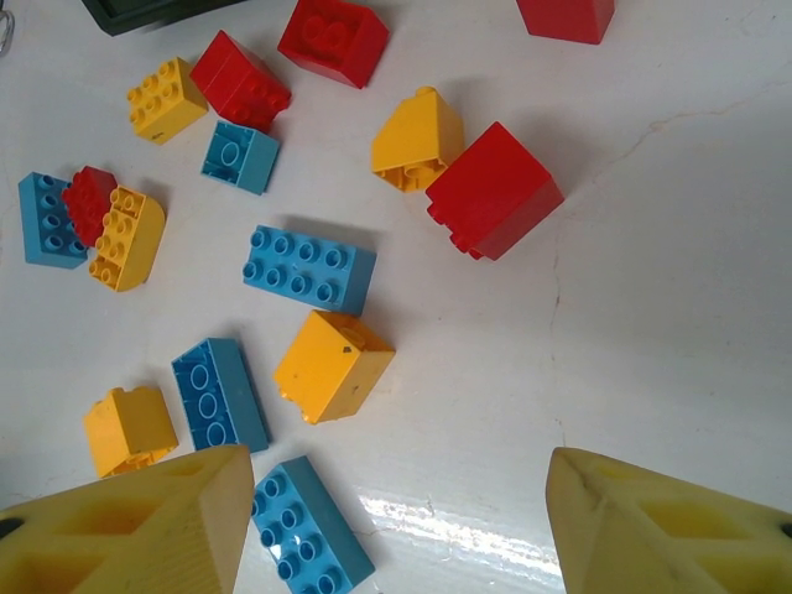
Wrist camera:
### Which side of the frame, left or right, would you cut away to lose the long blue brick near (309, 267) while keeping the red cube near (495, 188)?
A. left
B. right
A

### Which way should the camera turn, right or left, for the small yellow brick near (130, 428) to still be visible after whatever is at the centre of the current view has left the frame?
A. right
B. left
B

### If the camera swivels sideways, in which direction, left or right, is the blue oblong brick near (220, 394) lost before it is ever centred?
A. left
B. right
B

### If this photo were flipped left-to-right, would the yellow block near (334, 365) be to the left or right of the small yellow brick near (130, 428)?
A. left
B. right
A

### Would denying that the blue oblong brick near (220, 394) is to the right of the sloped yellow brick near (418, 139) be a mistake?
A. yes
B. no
B

